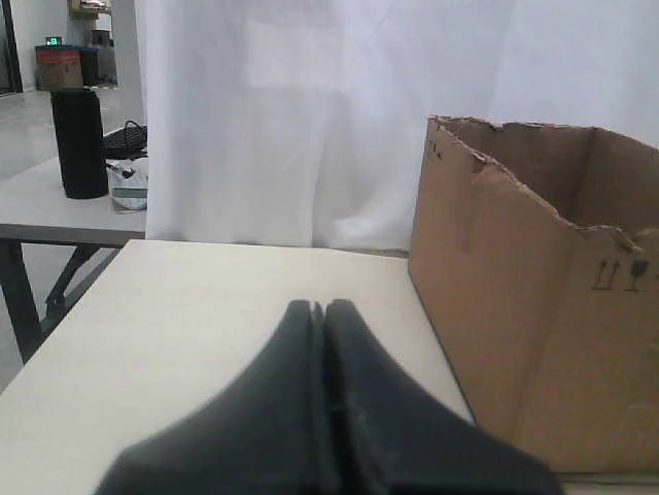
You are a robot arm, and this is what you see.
**Question:** Roughly how long would you say the black cylinder is? In inches, please.
**Answer:** 7.9 inches

**Question:** Who's farther from the camera here, the cardboard box seen at 533,257 or the black cylinder?
**Answer:** the black cylinder

